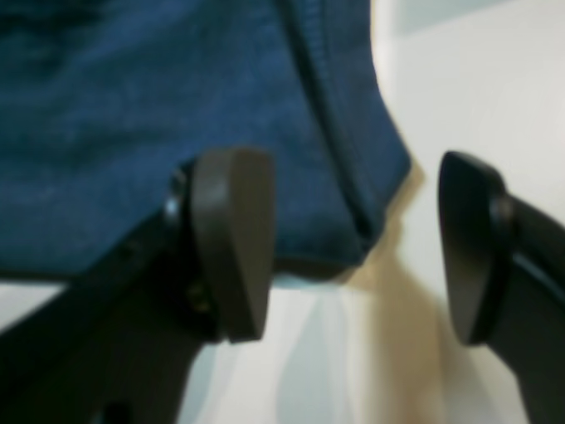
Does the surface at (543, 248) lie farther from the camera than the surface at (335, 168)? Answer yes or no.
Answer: no
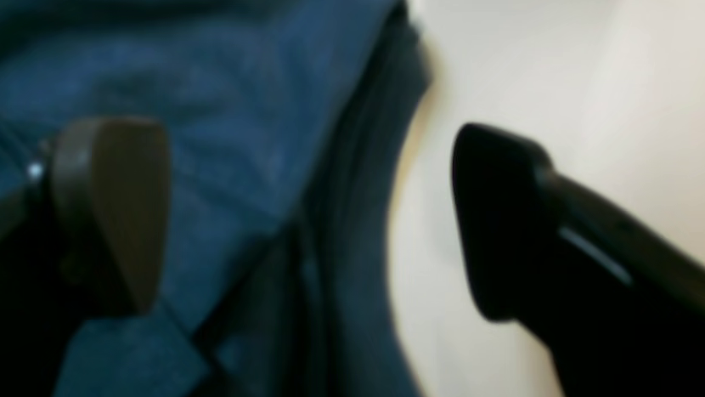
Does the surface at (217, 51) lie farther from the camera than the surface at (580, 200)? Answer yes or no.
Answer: yes
